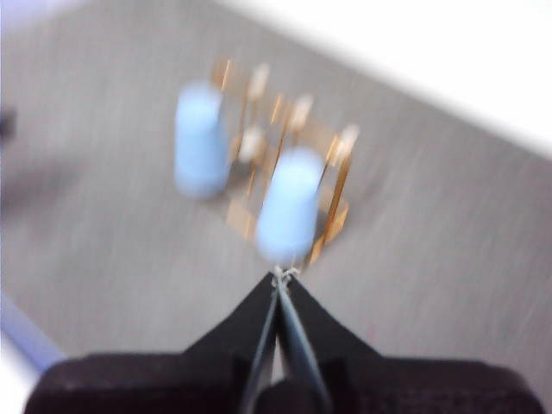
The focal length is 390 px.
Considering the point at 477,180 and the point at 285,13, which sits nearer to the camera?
the point at 477,180

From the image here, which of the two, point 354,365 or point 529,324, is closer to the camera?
point 354,365

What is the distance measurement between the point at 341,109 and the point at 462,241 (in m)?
0.337

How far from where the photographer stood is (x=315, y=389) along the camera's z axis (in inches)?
3.02

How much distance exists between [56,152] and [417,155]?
618mm

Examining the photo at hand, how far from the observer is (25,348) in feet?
1.497

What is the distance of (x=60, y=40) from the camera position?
2.633 ft

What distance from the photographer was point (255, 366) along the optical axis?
3.25 inches

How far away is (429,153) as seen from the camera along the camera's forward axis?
719mm

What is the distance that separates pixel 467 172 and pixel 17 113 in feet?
2.613

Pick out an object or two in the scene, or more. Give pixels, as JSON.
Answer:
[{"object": "rack", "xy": [332, 203]}]

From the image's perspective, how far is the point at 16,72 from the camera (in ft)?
2.419

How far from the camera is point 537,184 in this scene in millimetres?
700

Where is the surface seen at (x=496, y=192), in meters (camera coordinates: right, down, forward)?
(0.369, -0.023, 0.677)

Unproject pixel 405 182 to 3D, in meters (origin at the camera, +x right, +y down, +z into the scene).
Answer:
(0.212, -0.040, 0.672)

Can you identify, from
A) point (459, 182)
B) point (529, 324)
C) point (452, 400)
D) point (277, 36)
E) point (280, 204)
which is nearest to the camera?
point (452, 400)

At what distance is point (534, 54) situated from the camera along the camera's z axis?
2.184 ft

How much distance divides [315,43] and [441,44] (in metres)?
0.277
